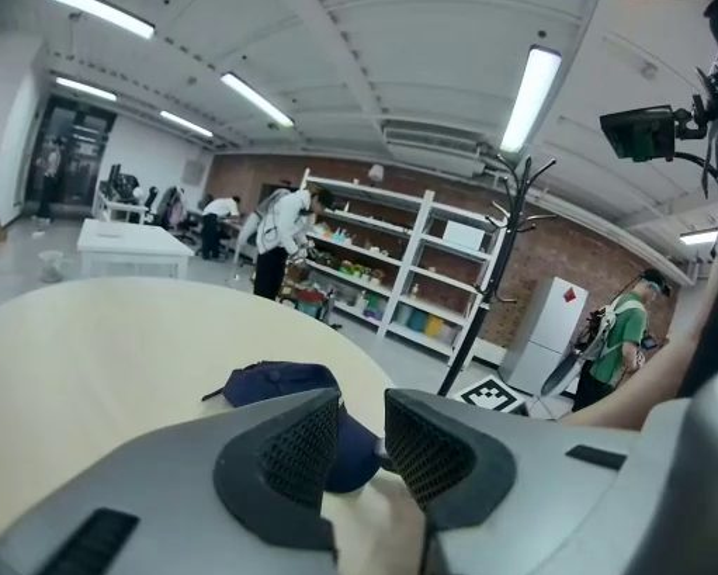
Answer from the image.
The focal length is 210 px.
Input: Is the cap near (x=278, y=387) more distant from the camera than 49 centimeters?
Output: no
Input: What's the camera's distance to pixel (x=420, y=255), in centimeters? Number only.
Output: 312.1
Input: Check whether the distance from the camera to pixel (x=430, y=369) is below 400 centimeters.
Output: yes
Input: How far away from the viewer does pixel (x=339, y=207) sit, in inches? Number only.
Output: 123.9
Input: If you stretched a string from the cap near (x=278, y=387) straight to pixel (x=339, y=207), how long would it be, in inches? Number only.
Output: 124.9
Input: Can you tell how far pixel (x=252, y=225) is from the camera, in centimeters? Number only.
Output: 213.1
